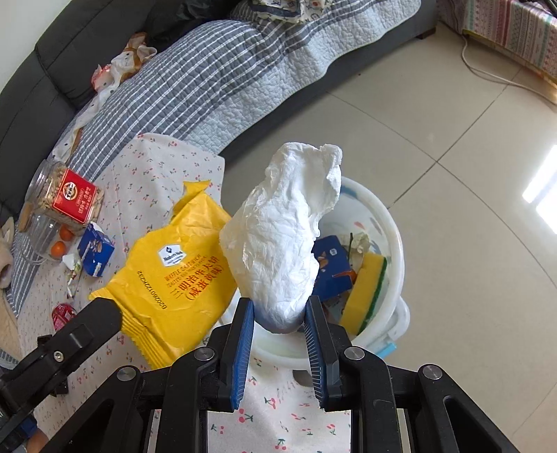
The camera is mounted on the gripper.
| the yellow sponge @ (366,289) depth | 25.9 cm. |
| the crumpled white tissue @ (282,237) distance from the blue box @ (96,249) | 34.1 cm. |
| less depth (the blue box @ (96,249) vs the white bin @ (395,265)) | The white bin. |
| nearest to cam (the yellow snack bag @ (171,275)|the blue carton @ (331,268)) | The yellow snack bag. |
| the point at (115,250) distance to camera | 32.7 cm. |
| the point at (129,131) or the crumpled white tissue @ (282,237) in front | The crumpled white tissue @ (282,237). |
